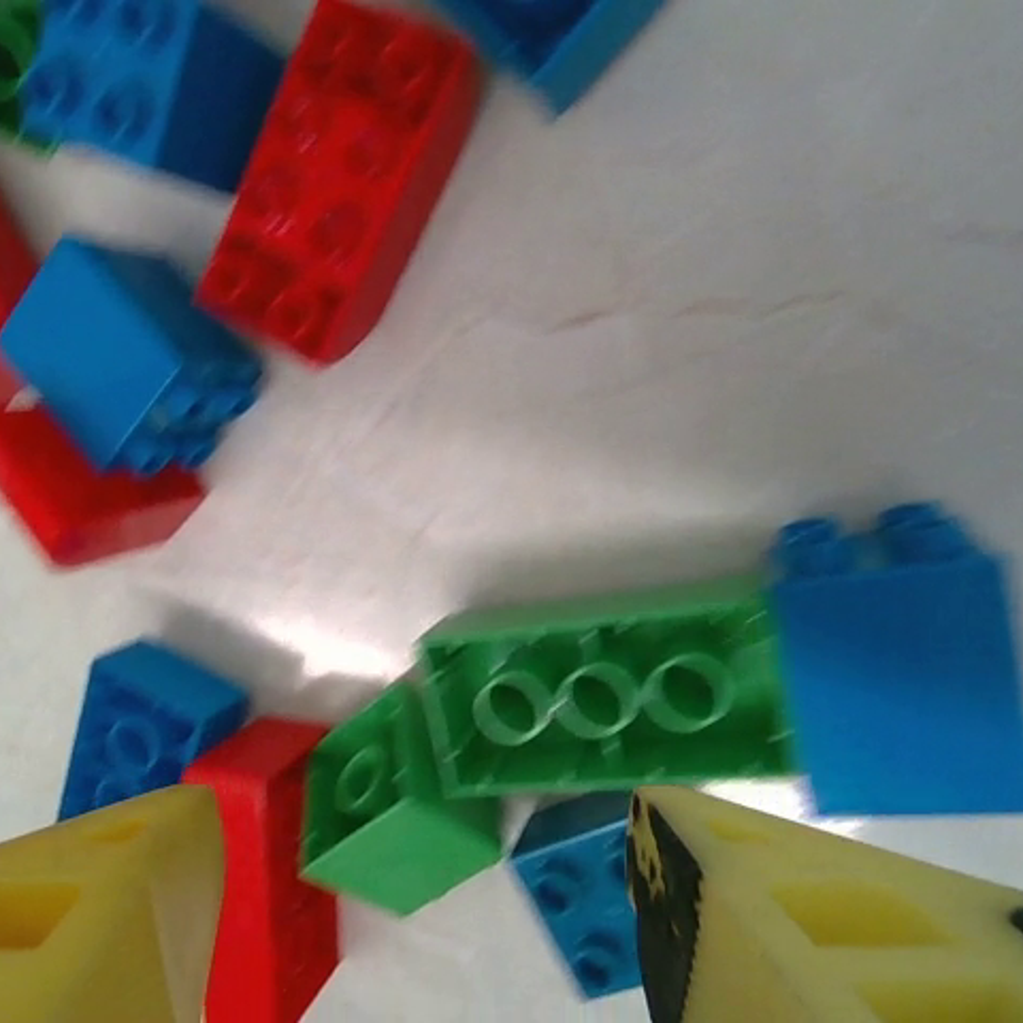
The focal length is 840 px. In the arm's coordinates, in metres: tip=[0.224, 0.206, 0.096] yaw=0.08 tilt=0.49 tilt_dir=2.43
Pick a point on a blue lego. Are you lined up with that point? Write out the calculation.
Blue lego: pixel (900, 661)
Going straight down, the gripper lands at: (547, 667)
Gap right in the image ~ 0.055 m
Gap up in the image ~ 0.010 m
Image right, in the arm's axes = (cos(yaw), sin(yaw)) = (cos(0.08), sin(0.08)) = (0.997, 0.080)
Image up, in the arm's axes = (-sin(yaw), cos(yaw)) = (-0.080, 0.997)
Move = gap right * image right + gap up * image up = 0.055 * (0.997, 0.080) + 0.010 * (-0.080, 0.997) = (0.054, 0.014) m
Goal = tip + move = (0.224, 0.206) + (0.054, 0.014) = (0.278, 0.220) m
Length of the move = sqrt(0.054**2 + 0.014**2) = 0.056 m
Lined up (within 0.02 m)? 0.056 >= 0.02, so no
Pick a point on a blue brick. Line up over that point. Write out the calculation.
Blue brick: pixel (143, 378)
Going straight down, the gripper lands at: (547, 667)
Gap right in the image ~ -0.077 m
Gap up in the image ~ 0.054 m
Image right, in the arm's axes = (cos(yaw), sin(yaw)) = (cos(0.08), sin(0.08)) = (0.997, 0.080)
Image up, in the arm's axes = (-sin(yaw), cos(yaw)) = (-0.080, 0.997)
Move = gap right * image right + gap up * image up = -0.077 * (0.997, 0.080) + 0.054 * (-0.080, 0.997) = (-0.081, 0.048) m
Goal = tip + move = (0.224, 0.206) + (-0.081, 0.048) = (0.143, 0.254) m
Length of the move = sqrt((-0.081)**2 + 0.048**2) = 0.094 m
Lined up before the move (within 0.02 m)? 0.094 >= 0.02, so no
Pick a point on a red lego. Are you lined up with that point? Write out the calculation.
Red lego: pixel (374, 105)
Going straight down, the gripper lands at: (547, 667)
Gap right in the image ~ -0.031 m
Gap up in the image ~ 0.102 m
Image right, in the arm's axes = (cos(yaw), sin(yaw)) = (cos(0.08), sin(0.08)) = (0.997, 0.080)
Image up, in the arm's axes = (-sin(yaw), cos(yaw)) = (-0.080, 0.997)
Move = gap right * image right + gap up * image up = -0.031 * (0.997, 0.080) + 0.102 * (-0.080, 0.997) = (-0.039, 0.099) m
Goal = tip + move = (0.224, 0.206) + (-0.039, 0.099) = (0.185, 0.305) m
Length of the move = sqrt((-0.039)**2 + 0.099**2) = 0.106 m
Lined up (within 0.02 m)? 0.106 >= 0.02, so no
